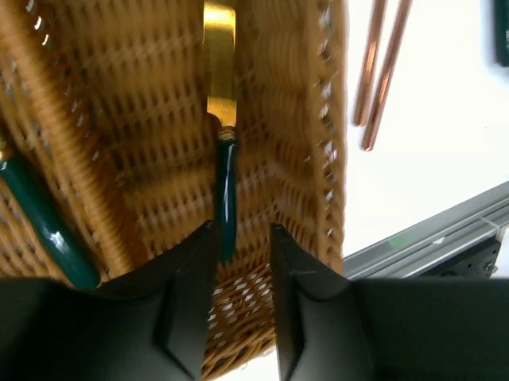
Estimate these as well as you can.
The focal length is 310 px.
Operator: Can you tell me whether the woven tray at [103, 97] is within 0.1 metres of the gripper's fingertips in a straight line?
Robot: yes
Operator: With respect to the teal handle at [67, 252], what is the relative position of the woven tray at [103, 97] along the camera's left/right, up/down and forward/back axes? Use m. Positive means left and up and forward.
Robot: -0.026, 0.073, -0.016
